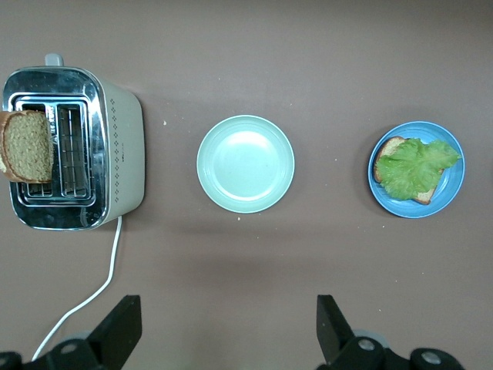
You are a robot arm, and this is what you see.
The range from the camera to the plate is 0.609 meters.
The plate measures 0.202 meters across.
